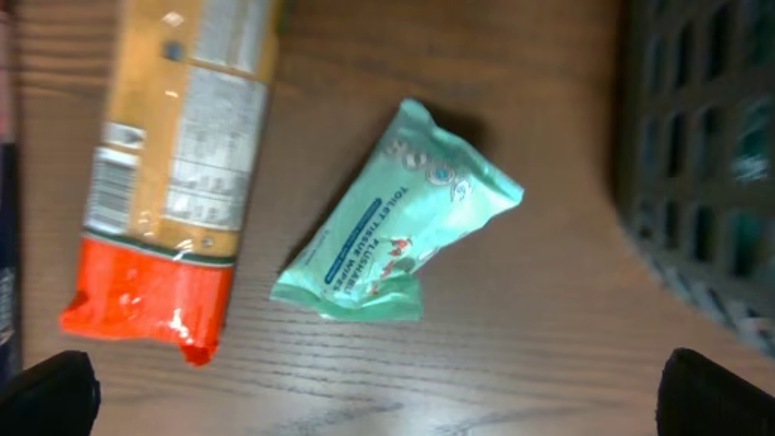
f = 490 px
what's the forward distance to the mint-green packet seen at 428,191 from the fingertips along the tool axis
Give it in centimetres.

approximately 14.1 cm

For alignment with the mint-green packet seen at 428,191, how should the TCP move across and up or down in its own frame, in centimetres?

right by 4.7 cm and down by 2.3 cm

